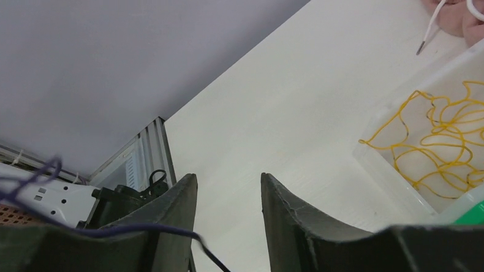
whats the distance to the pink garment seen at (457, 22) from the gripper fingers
Approximately 38.6 centimeters.

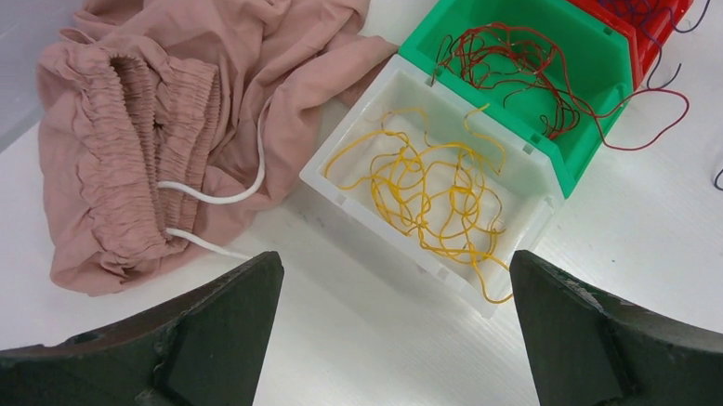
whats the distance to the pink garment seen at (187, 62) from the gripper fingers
Approximately 26.8 centimeters.

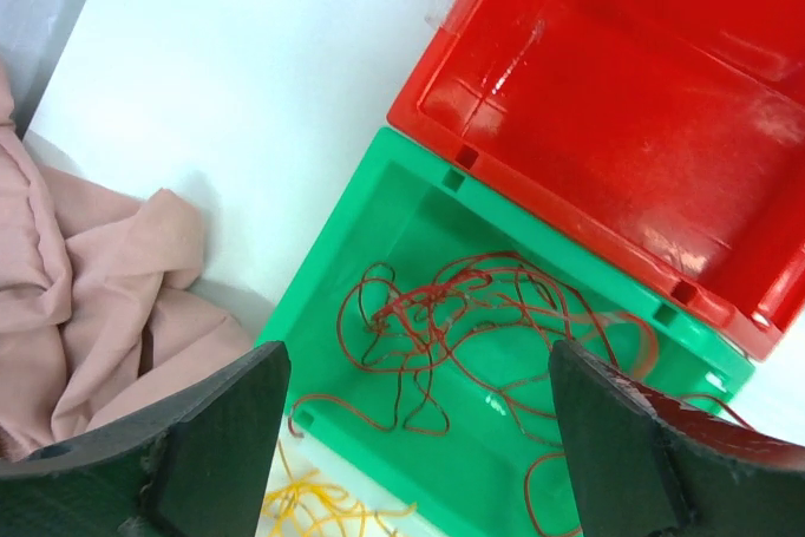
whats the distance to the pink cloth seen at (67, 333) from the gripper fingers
Approximately 24.4 centimeters.

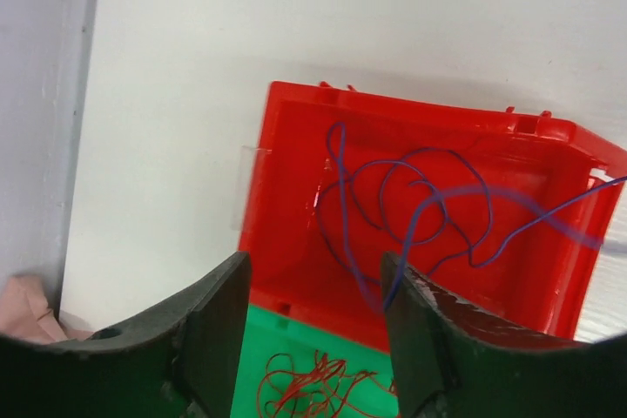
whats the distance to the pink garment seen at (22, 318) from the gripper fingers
Approximately 34.9 centimeters.

